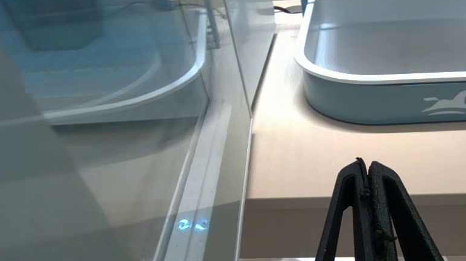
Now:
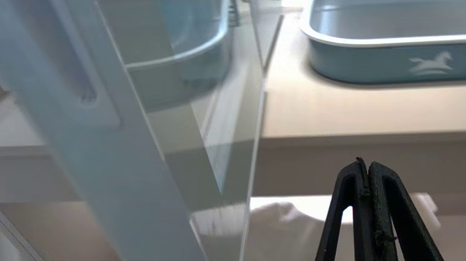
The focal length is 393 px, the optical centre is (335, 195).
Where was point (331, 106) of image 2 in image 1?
[330, 154]
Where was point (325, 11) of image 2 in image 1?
[323, 31]
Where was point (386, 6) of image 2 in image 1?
[391, 24]
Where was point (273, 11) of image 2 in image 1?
[264, 28]
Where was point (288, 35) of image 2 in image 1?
[281, 58]
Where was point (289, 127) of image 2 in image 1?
[279, 184]
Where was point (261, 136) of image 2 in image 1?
[245, 197]
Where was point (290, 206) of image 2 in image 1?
hidden
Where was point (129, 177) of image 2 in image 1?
out of view
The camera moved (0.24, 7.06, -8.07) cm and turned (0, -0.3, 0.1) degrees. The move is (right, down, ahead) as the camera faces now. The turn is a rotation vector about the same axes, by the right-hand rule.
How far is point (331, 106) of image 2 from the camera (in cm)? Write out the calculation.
Same point in image 1: (330, 154)
Lens distortion: small
Without the rotation = (330, 154) rotated by (0, 0.3, -0.1) degrees = (332, 154)
Disparity in y = 154 - 106 = 48 px
Pixels from centre = 154 - 195 = -41 px
Depth = (focal length * move down - pixels from centre * move ahead) / disparity = (393 * 7.06 - (-41) * (-8.07)) / 48 = (2774.58 - 330.87) / 48 = 2443.71 / 48 = 50.9 cm
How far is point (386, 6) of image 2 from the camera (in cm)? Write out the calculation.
Same point in image 1: (391, 24)
Lens distortion: small
Without the rotation = (391, 24) rotated by (0, 0.3, -0.1) degrees = (393, 24)
Disparity in y = 24 - 6 = 18 px
Pixels from centre = 24 - 195 = -171 px
Depth = (focal length * move down - pixels from centre * move ahead) / disparity = (393 * 7.06 - (-171) * (-8.07)) / 18 = (2774.58 - 1379.97) / 18 = 1394.61 / 18 = 77.5 cm
